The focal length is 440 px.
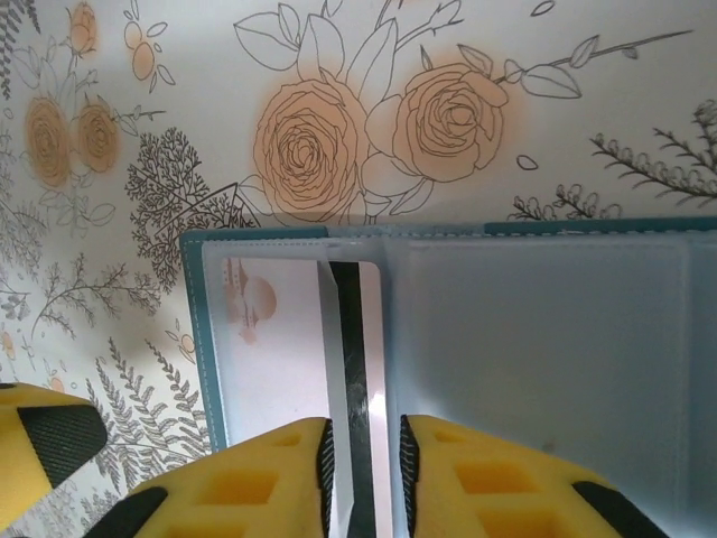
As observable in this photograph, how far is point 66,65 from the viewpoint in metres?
0.175

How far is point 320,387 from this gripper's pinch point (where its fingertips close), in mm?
33

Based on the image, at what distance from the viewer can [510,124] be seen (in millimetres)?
93

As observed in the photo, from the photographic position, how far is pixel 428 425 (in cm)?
8.3

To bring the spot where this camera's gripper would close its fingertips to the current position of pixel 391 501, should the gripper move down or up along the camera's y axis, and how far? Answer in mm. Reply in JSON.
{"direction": "down", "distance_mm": 28}

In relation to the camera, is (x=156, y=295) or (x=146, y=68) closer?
(x=146, y=68)

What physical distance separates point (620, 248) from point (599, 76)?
0.109 feet

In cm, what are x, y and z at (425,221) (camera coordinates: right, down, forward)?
(1.5, -1.2, 10.7)

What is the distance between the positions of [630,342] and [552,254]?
22mm

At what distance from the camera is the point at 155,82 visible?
0.490 feet

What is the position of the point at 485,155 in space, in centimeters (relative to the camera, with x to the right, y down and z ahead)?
(2.8, -2.5, 9.7)

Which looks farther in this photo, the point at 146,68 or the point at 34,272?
the point at 34,272

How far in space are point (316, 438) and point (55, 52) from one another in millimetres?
195

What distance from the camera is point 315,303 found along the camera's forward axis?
118 mm

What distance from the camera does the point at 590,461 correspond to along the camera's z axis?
0.091 meters

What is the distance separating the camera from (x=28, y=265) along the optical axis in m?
0.227

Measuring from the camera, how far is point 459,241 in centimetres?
9.7

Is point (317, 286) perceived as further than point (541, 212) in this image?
Yes

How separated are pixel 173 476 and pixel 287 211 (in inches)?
3.13

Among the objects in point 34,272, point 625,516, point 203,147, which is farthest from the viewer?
point 34,272

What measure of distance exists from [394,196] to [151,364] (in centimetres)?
13.4

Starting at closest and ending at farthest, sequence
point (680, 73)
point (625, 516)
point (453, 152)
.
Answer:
1. point (625, 516)
2. point (680, 73)
3. point (453, 152)

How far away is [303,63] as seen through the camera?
117mm

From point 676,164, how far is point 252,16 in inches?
4.40

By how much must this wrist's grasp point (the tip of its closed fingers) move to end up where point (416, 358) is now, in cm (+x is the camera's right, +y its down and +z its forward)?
(1.2, -1.4, 1.3)

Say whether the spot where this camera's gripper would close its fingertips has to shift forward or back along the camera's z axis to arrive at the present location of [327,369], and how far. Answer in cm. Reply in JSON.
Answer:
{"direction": "forward", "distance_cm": 2.8}

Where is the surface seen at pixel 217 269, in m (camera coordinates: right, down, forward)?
(-0.045, 0.000, 0.136)
